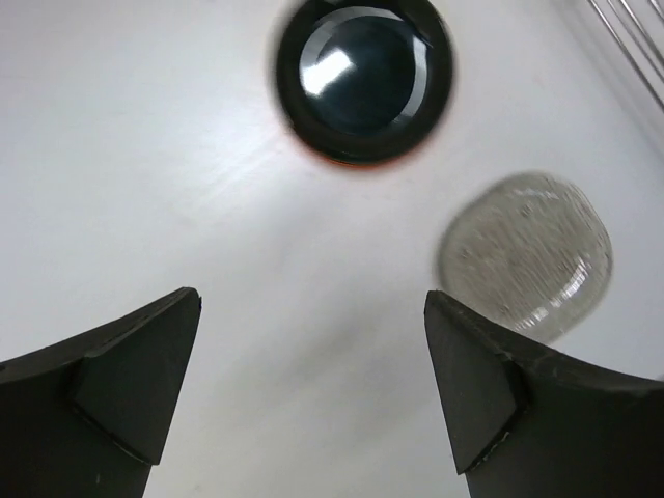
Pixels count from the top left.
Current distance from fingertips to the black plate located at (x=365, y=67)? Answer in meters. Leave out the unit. 0.252
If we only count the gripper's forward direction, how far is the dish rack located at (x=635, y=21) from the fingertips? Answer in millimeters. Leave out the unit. 293
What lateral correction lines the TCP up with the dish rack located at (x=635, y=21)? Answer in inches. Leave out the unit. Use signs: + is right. +10.6
